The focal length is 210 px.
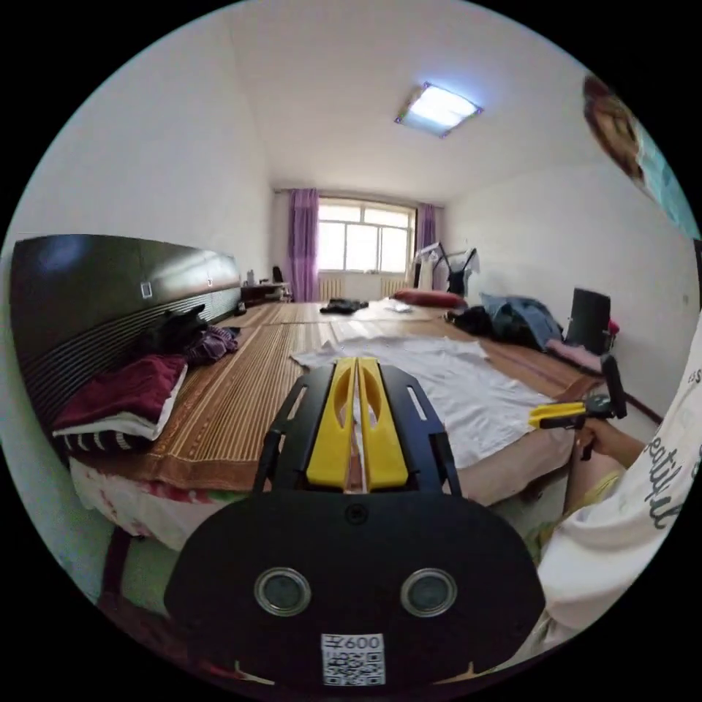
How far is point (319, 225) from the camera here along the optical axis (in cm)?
453.9

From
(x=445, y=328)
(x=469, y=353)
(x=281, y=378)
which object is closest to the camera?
(x=281, y=378)

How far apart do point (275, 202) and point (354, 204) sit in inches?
78.52

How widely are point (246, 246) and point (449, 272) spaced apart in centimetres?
366.1

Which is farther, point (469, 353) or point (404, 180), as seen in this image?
point (404, 180)

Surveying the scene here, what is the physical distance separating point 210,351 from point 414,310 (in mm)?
1756

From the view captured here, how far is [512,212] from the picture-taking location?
2.773m

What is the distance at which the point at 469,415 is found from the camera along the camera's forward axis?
1.712ft

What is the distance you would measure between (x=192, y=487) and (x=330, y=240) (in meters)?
5.508

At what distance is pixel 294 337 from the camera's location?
3.738 feet

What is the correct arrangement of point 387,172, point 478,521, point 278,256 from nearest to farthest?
1. point 478,521
2. point 387,172
3. point 278,256

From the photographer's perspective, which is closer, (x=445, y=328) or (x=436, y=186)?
(x=445, y=328)

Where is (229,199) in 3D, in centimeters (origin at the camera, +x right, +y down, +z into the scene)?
(-161.2, -203.0, 189.5)

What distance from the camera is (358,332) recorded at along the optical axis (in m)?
1.271

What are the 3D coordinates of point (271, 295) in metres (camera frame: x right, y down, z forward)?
(-1.148, -0.856, 2.653)

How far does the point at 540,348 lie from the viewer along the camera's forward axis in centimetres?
99.1

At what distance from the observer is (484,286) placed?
12.830ft

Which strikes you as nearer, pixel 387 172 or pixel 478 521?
pixel 478 521

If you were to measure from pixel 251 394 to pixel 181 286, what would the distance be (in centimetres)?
124.3

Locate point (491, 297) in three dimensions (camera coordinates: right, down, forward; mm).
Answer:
(952, -419, 1232)

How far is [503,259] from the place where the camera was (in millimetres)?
3316

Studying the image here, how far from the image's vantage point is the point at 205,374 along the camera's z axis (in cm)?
70.2

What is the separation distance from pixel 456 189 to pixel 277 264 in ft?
15.826
